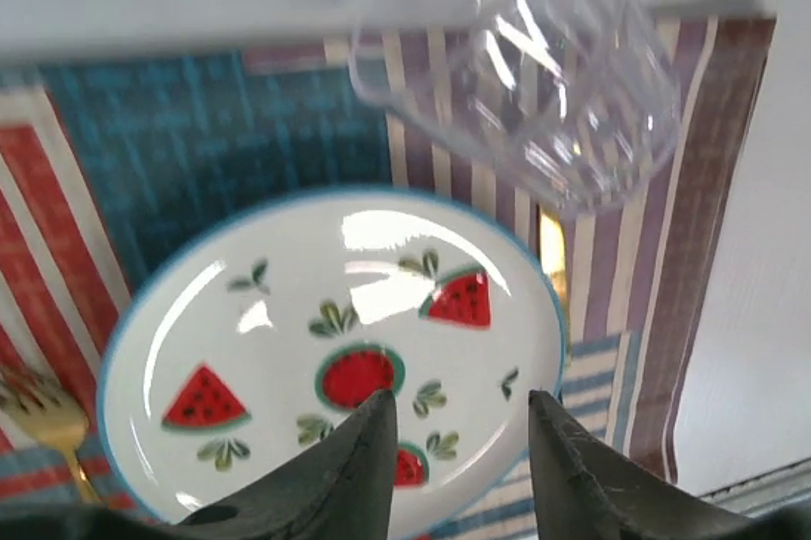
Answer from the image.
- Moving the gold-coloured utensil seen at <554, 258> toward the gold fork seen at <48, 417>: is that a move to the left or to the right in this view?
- Left.
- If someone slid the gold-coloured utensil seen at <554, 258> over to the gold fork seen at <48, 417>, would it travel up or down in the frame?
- Down.
